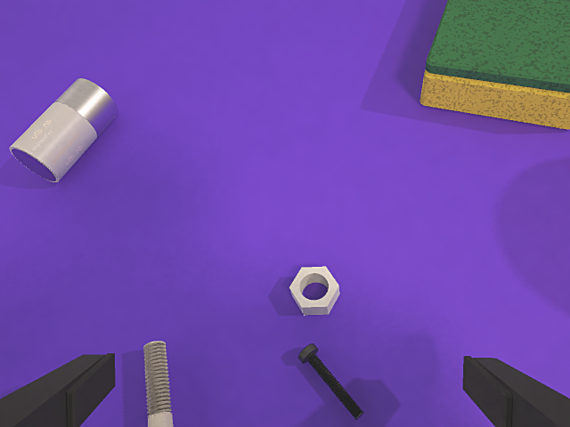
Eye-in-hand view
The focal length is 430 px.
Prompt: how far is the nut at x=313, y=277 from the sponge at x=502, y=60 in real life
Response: around 125 mm

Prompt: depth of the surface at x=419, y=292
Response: around 162 mm

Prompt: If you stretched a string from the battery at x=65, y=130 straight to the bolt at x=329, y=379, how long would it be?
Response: around 168 mm

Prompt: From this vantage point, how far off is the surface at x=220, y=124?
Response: around 226 mm

